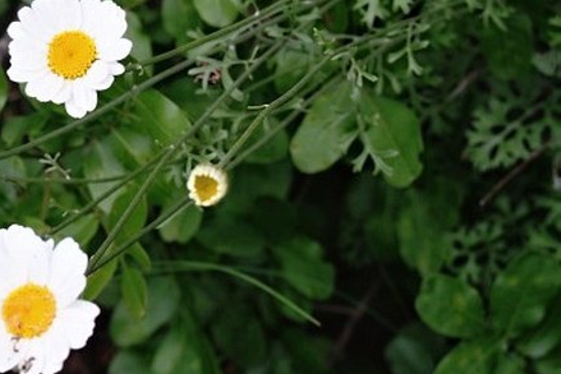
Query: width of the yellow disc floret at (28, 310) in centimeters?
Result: around 1.3 cm
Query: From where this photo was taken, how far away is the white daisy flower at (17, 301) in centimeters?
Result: around 38.3 cm
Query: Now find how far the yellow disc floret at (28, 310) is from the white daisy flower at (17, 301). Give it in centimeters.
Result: around 0.4 cm
